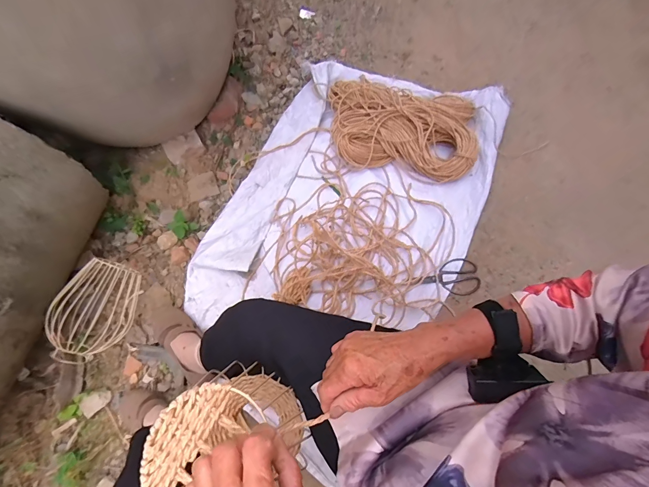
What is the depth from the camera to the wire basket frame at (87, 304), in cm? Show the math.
Opposite edges: (131, 268), (52, 358)
Real size across the view ≈ 30.8 cm
Size in the image = sqrt((131 - 52)^2 + (358 - 268)^2) = 120 px
Focal length ≈ 320 px
Distance = focal length * real size / size in the image = 320 * 30.8 / 120 = 82.1 cm
